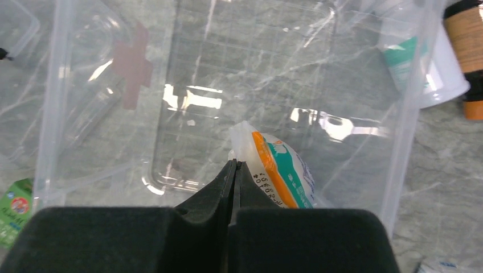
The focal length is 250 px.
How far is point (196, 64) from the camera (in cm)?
22.6
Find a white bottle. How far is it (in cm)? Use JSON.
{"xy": [446, 85], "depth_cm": 18.7}
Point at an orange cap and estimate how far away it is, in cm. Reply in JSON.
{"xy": [471, 106], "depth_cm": 20.9}
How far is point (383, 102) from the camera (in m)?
0.232
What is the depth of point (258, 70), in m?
0.228
